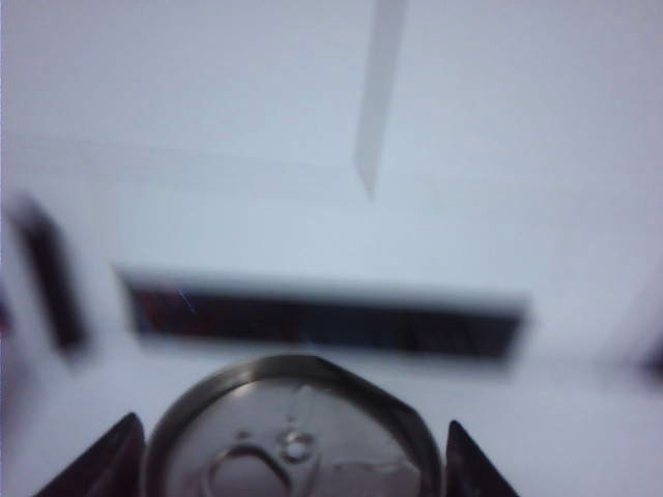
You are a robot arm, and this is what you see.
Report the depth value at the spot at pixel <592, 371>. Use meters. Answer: 0.332 m
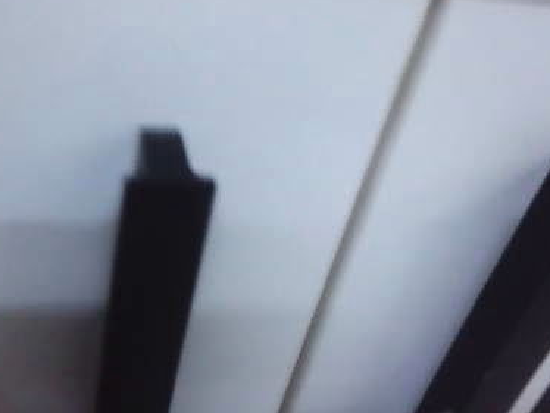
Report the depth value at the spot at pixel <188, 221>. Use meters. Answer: 0.090 m
